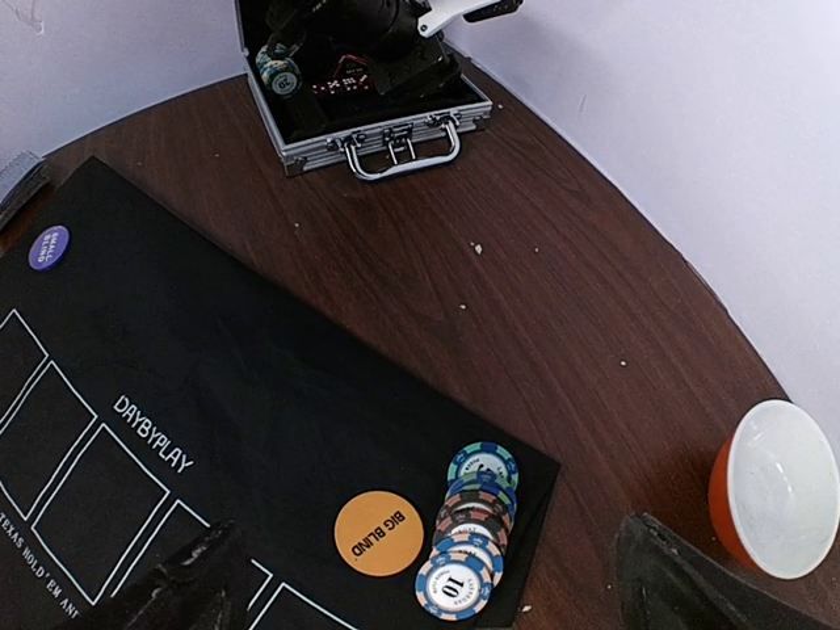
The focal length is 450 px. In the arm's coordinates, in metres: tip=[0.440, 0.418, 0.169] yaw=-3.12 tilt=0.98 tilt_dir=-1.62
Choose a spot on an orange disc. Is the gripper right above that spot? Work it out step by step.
Orange disc: at (378, 530)
Spot straight below the gripper: (403, 560)
Offset right in the picture ≈ -0.014 m
Offset up in the picture ≈ 0.017 m
Picture right, in the arm's axes = (cos(yaw), sin(yaw)) = (cos(-3.12), sin(-3.12)) = (-1.000, -0.022)
Picture up, in the arm's axes = (-sin(yaw), cos(yaw)) = (0.022, -1.000)
Move = offset right × picture right + offset up × picture up = -0.014 × (-1.000, -0.022) + 0.017 × (0.022, -1.000) = (0.014, -0.017) m
Goal = tip + move = (0.440, 0.418) + (0.014, -0.017) = (0.454, 0.401) m
Length of the move = √(0.014² + (-0.017)²) = 0.022 m
Lined up (within 0.02 m)? 0.022 ≥ 0.02, so no
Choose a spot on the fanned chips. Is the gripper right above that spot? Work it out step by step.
Fanned chips: at (473, 505)
Spot straight below the gripper: (403, 560)
Offset right in the picture ≈ 0.037 m
Offset up in the picture ≈ 0.029 m
Picture right, in the arm's axes = (cos(yaw), sin(yaw)) = (cos(-3.12), sin(-3.12)) = (-1.000, -0.022)
Picture up, in the arm's axes = (-sin(yaw), cos(yaw)) = (0.022, -1.000)
Move = offset right × picture right + offset up × picture up = 0.037 × (-1.000, -0.022) + 0.029 × (0.022, -1.000) = (-0.036, -0.030) m
Goal = tip + move = (0.440, 0.418) + (-0.036, -0.030) = (0.404, 0.388) m
Length of the move = √((-0.036)² + (-0.030)²) = 0.047 m
Lined up (within 0.02 m)? 0.047 ≥ 0.02, so no
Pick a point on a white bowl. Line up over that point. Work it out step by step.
White bowl: at (775, 487)
Spot straight below the gripper: (403, 560)
Offset right in the picture ≈ 0.259 m
Offset up in the picture ≈ 0.013 m
Picture right, in the arm's axes = (cos(yaw), sin(yaw)) = (cos(-3.12), sin(-3.12)) = (-1.000, -0.022)
Picture up, in the arm's axes = (-sin(yaw), cos(yaw)) = (0.022, -1.000)
Move = offset right × picture right + offset up × picture up = 0.259 × (-1.000, -0.022) + 0.013 × (0.022, -1.000) = (-0.259, -0.019) m
Goal = tip + move = (0.440, 0.418) + (-0.259, -0.019) = (0.181, 0.399) m
Length of the move = √((-0.259)² + (-0.019)²) = 0.260 m
Lined up before the move (within 0.02 m)? 0.260 ≥ 0.02, so no
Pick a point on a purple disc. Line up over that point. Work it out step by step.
Purple disc: at (47, 248)
Spot straight below the gripper: (403, 560)
Offset right in the picture ≈ -0.320 m
Offset up in the picture ≈ 0.205 m
Picture right, in the arm's axes = (cos(yaw), sin(yaw)) = (cos(-3.12), sin(-3.12)) = (-1.000, -0.022)
Picture up, in the arm's axes = (-sin(yaw), cos(yaw)) = (0.022, -1.000)
Move = offset right × picture right + offset up × picture up = -0.320 × (-1.000, -0.022) + 0.205 × (0.022, -1.000) = (0.325, -0.198) m
Goal = tip + move = (0.440, 0.418) + (0.325, -0.198) = (0.765, 0.220) m
Length of the move = √(0.325² + (-0.198)²) = 0.381 m
Lined up before the move (within 0.02 m)? 0.381 ≥ 0.02, so no
